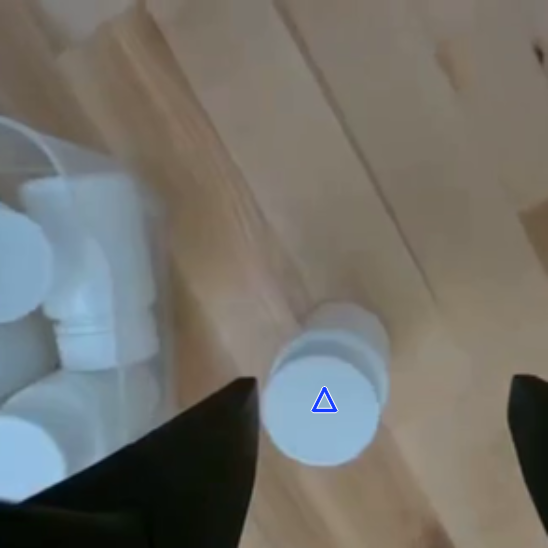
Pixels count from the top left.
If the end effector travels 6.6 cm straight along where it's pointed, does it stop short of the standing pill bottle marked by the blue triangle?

No

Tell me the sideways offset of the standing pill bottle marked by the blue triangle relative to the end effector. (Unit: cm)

1.5 to the left

